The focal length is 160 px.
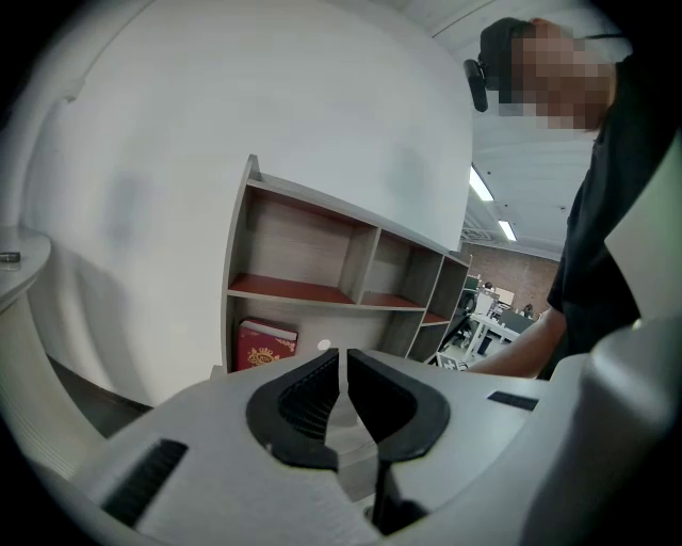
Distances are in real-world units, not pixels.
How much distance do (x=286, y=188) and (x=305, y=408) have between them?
17.46 inches

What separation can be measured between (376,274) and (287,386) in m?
0.546

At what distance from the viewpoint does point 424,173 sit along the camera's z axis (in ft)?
1.862

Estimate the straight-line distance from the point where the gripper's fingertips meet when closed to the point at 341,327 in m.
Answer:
0.500

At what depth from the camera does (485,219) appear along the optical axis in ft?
10.232

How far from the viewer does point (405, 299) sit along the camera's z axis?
616 millimetres

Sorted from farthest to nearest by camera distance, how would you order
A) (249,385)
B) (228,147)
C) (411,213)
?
(411,213) > (228,147) > (249,385)

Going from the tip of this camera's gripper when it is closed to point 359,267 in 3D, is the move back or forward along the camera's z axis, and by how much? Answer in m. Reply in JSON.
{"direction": "forward", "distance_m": 0.320}

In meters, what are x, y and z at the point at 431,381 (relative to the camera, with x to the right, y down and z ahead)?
(0.042, 0.052, 0.062)

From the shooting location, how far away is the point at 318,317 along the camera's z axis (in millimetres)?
529

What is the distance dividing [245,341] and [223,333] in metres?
0.091

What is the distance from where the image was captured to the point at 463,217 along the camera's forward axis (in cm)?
75.7

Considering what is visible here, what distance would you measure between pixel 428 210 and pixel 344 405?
2.674ft

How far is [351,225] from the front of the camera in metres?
0.482

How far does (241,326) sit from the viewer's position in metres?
0.362

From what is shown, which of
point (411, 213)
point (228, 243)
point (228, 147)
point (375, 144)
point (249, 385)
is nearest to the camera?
point (249, 385)

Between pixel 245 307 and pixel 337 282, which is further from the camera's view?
pixel 337 282

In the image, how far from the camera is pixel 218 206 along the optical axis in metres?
0.332

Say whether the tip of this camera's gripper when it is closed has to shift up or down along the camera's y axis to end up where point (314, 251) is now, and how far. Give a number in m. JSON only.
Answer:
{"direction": "up", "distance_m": 0.113}

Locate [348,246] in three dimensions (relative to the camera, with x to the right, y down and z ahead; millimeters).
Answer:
(22, -76, 499)

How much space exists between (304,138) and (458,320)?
1.477 m

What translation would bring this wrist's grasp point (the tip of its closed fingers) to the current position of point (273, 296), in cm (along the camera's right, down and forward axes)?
(-15.3, 0.1, 21.2)

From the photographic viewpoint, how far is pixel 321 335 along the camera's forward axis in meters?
0.553

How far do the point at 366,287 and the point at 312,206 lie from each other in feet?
1.146

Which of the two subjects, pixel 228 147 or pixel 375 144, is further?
pixel 375 144

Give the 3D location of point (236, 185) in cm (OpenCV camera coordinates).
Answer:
(-26.9, -21.9, 33.7)

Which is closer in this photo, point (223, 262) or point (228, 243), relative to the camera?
point (228, 243)
